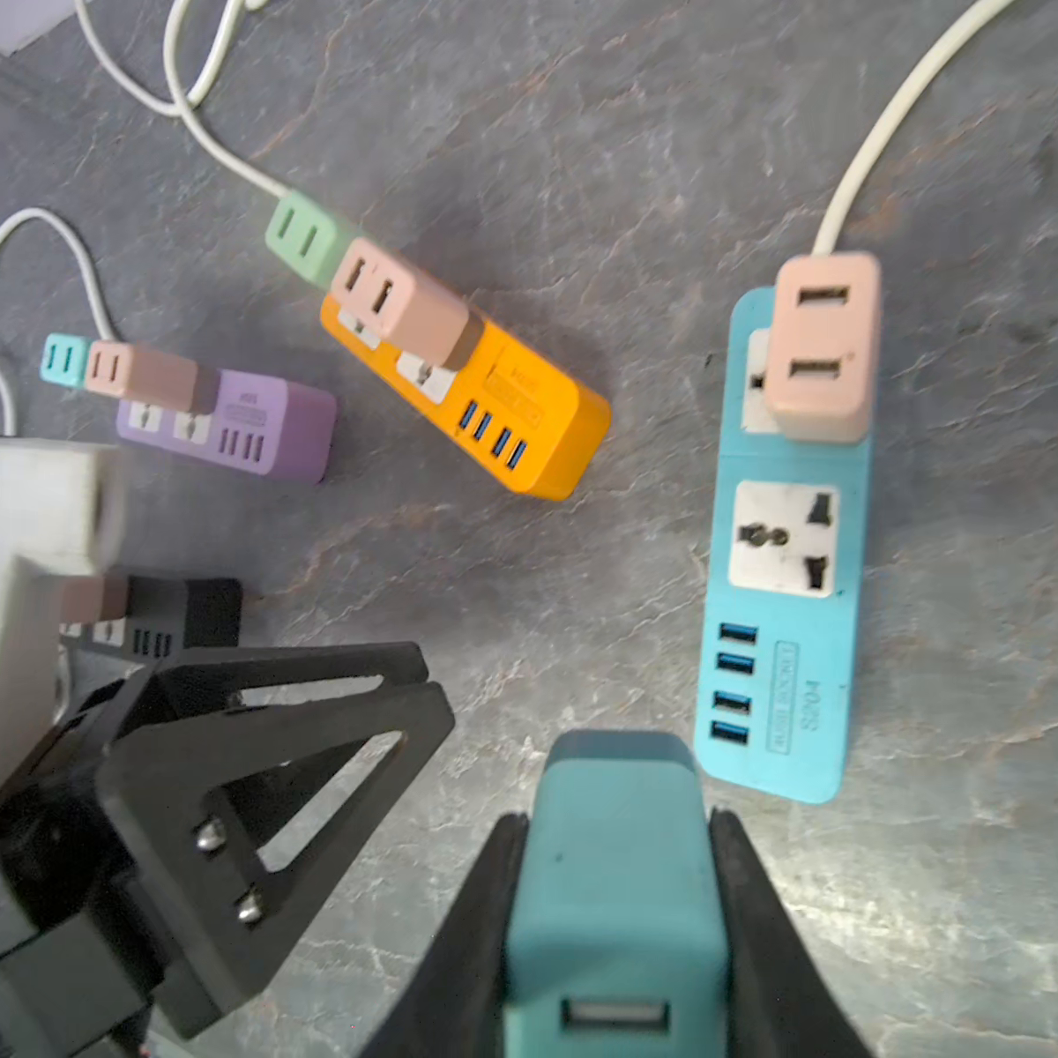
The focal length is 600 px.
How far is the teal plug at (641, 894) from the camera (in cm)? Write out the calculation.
Real span: about 2.4 cm
Edges: (516, 894), (718, 894)
Span in the image = 718 - 516 = 202 px
Distance from the camera = focal length * real span / span in the image = 600 * 2.4 / 202 = 7.1 cm
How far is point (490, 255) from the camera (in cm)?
29.8
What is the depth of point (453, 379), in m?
0.262
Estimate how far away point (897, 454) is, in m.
0.213
